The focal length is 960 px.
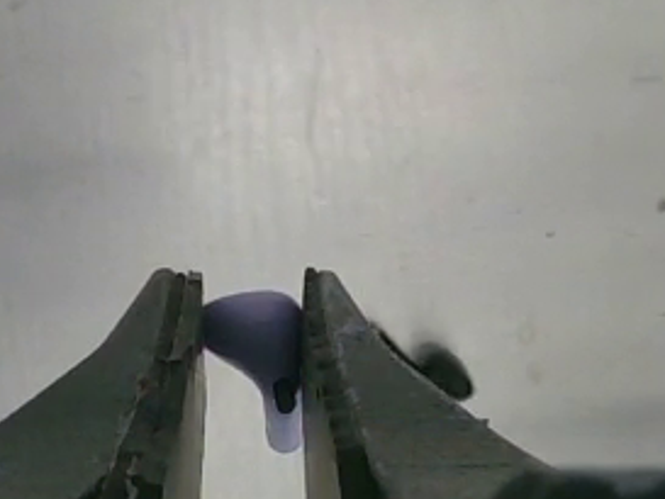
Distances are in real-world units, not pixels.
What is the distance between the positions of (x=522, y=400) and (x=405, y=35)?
108 millimetres

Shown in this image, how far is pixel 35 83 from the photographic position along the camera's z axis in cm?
22.4

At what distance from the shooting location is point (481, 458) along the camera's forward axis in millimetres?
80

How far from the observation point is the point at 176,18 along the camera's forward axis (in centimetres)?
23.0

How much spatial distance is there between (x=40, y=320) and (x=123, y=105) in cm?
5.8

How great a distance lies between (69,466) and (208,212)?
170 millimetres

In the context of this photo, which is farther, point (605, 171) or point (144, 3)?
point (605, 171)

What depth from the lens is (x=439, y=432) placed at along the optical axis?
86mm

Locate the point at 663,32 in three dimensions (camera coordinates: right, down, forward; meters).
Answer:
(0.091, -0.060, 0.267)

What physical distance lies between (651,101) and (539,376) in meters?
0.083

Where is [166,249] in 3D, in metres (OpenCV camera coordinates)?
(-0.042, 0.000, 0.242)

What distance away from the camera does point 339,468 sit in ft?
0.249

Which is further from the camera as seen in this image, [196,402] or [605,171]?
[605,171]

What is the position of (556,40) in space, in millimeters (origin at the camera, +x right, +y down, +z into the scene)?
(60, -57, 259)

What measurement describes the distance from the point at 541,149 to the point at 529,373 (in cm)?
6.3

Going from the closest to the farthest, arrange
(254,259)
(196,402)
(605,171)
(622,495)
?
1. (622,495)
2. (196,402)
3. (254,259)
4. (605,171)

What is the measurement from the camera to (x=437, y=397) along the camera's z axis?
0.096 meters

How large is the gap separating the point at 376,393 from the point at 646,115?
0.659 feet

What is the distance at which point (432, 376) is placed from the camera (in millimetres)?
261

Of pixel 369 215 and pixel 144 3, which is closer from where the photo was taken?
pixel 144 3

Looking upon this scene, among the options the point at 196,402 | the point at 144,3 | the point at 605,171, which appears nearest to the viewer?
the point at 196,402

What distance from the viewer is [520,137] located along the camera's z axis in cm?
26.2

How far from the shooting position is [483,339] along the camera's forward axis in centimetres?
27.1
